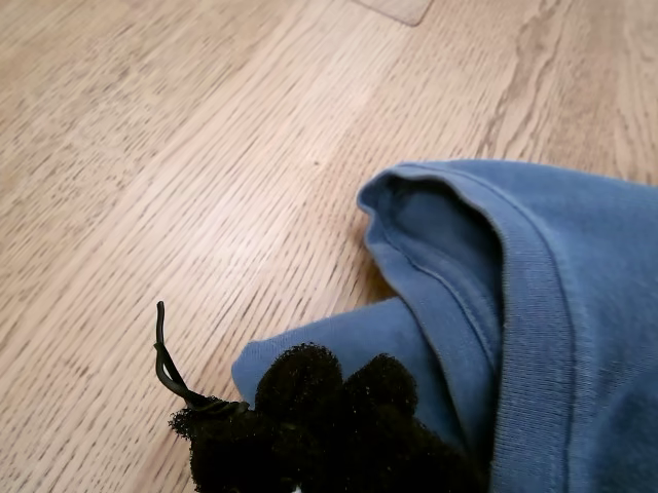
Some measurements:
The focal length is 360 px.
The extra depth of the spot at pixel x=270, y=203 over the spot at pixel x=70, y=339 is 35 mm.
The distance from the spot at pixel x=98, y=395 to the spot at pixel x=273, y=218 is 95 mm.
The spot at pixel x=297, y=59 is at a depth of 214 mm.
The vector from the spot at pixel x=348, y=182 to the spot at pixel x=270, y=203 has a length of 40 mm.
The camera is separated from the spot at pixel x=348, y=182 by 180 mm.
The distance separating the spot at pixel x=329, y=302 and the spot at pixel x=297, y=59 is roughly 150 mm.
In camera coordinates, the spot at pixel x=98, y=395 has a depth of 128 mm.
The spot at pixel x=273, y=218 sits 166 mm from the camera.
